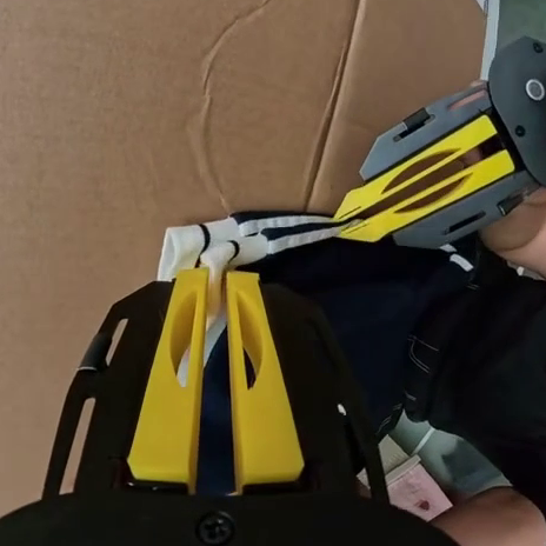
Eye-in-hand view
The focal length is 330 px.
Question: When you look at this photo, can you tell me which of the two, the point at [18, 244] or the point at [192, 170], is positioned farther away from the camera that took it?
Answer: Looks like the point at [192, 170].

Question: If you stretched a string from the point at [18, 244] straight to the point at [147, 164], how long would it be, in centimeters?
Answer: Best guess: 8.8 cm.

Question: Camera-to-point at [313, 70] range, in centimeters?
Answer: The point at [313, 70] sits about 20.6 cm away.

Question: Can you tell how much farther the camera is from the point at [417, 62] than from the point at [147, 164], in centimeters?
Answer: The point at [417, 62] is farther by 8.5 cm.

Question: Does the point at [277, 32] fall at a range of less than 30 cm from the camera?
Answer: Yes

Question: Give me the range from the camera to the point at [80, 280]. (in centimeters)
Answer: The point at [80, 280] sits about 17.8 cm away.

